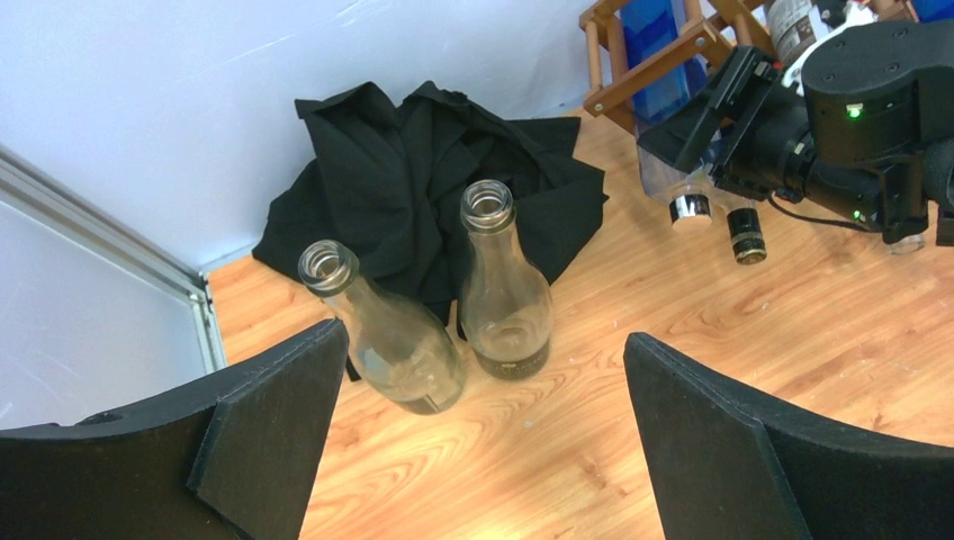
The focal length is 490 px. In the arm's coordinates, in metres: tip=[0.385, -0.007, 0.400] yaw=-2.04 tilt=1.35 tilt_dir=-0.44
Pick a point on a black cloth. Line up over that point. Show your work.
Black cloth: pixel (372, 197)
Spot straight below the gripper: (536, 466)
Gap right in the image ≈ -0.150 m
Gap up in the image ≈ 0.237 m
Image right, in the arm's axes = (cos(yaw), sin(yaw)) = (cos(-2.04), sin(-2.04)) = (-0.452, -0.892)
Image up, in the arm's axes = (-sin(yaw), cos(yaw)) = (0.892, -0.452)
Move = gap right × image right + gap up × image up = -0.150 × (-0.452, -0.892) + 0.237 × (0.892, -0.452) = (0.279, 0.027) m
Target = tip + move = (0.385, -0.007) + (0.279, 0.027) = (0.664, 0.020) m
Distance to move = √(0.279² + 0.027²) = 0.280 m
Lined up before moving (within 0.02 m)? 0.280 ≥ 0.02, so no
